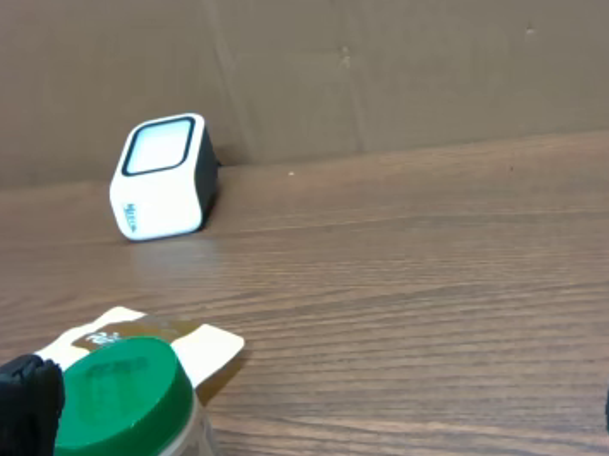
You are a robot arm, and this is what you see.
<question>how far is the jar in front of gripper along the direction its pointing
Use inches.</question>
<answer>3.8 inches</answer>
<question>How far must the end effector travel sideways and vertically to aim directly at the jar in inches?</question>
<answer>left 3.5 inches; down 4.9 inches</answer>
